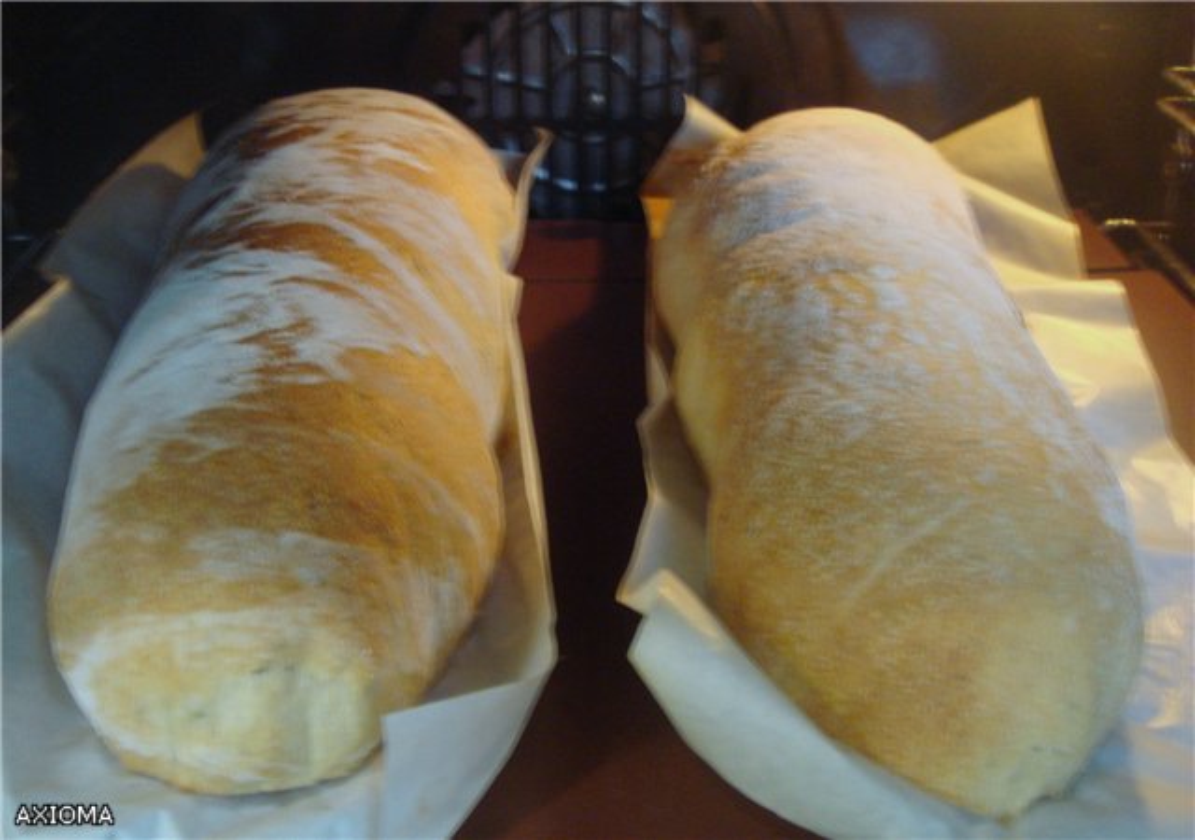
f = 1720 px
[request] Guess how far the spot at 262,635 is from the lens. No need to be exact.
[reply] Roughly 53 centimeters from the viewpoint.
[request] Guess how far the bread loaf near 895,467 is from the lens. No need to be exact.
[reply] Roughly 56 centimeters from the viewpoint.
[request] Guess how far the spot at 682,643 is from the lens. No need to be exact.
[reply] Roughly 54 centimeters from the viewpoint.
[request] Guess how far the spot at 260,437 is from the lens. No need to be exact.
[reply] Roughly 56 centimeters from the viewpoint.
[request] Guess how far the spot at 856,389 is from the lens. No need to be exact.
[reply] Roughly 59 centimeters from the viewpoint.
